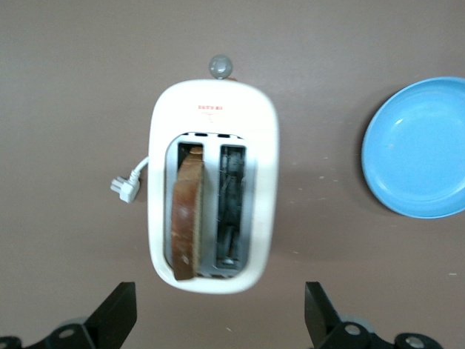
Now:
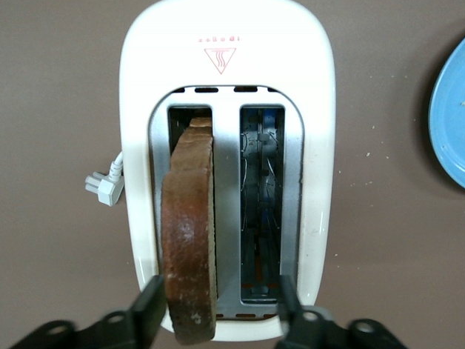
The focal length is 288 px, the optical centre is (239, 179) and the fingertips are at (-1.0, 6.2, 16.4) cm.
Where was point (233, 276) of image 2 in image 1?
[211, 249]
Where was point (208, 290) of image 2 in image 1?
[193, 244]
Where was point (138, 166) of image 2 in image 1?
[157, 177]
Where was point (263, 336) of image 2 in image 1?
[227, 289]
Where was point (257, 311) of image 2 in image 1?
[225, 273]
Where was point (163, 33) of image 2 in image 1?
[178, 102]
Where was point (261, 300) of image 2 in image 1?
[228, 267]
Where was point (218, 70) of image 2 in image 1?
[208, 124]
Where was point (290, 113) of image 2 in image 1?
[249, 151]
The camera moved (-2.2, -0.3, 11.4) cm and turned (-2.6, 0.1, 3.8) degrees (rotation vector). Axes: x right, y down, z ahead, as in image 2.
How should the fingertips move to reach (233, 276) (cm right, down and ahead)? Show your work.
Same point in image 1: (211, 249)
Lens distortion: small
Without the rotation = (211, 249) rotated by (2.6, -0.1, -3.8) degrees = (215, 237)
Disparity in y = 237 − 276 = -39 px
Pixels from centre = 237 − 179 = 58 px
Depth = (focal length × move down − pixels from centre × move ahead) / disparity = (288 × (-0.3) − 58 × 11.4) / (-39) = (-86.4 − 661.2) / (-39) = -747.6 / (-39) = 19.2 cm
Right of the camera = (x − centre x) × depth / focal length = (233 − 239) × 19.2 / 288 = -0.4 cm
Down from the camera = (y − centre y) × depth / focal length = (276 − 179) × 19.2 / 288 = 6.5 cm
Offset = (right, down, depth) − fingertips = (-0.4, 6.5, 19.2) − (-1.0, 6.2, 16.4) = (0.6, 0.3, 2.8) cm
Between the fingers? no
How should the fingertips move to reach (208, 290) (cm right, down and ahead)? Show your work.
Same point in image 1: (193, 244)
Lens distortion: small
Without the rotation = (193, 244) rotated by (2.6, -0.1, -3.8) degrees = (197, 233)
Disparity in y = 233 − 290 = -57 px
Pixels from centre = 233 − 179 = 54 px
Depth = (focal length × move down − pixels from centre × move ahead) / disparity = (288 × (-0.3) − 54 × 11.4) / (-57) = (-86.4 − 615.6) / (-57) = -702 / (-57) = 12.3 cm
Right of the camera = (x − centre x) × depth / focal length = (208 − 239) × 12.3 / 288 = -1.3 cm
Down from the camera = (y − centre y) × depth / focal length = (290 − 179) × 12.3 / 288 = 4.7 cm
Offset = (right, down, depth) − fingertips = (-1.3, 4.7, 12.3) − (-1.0, 6.2, 16.4) = (-0.3, -1.5, -4.1) cm
Between the fingers? no
